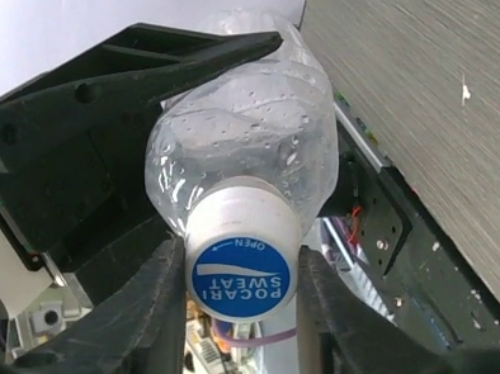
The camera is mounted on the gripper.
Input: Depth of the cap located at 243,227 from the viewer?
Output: 0.13 m, roughly.
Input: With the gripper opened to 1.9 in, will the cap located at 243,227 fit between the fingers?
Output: Yes.
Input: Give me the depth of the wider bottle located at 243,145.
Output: I'd estimate 0.17 m.
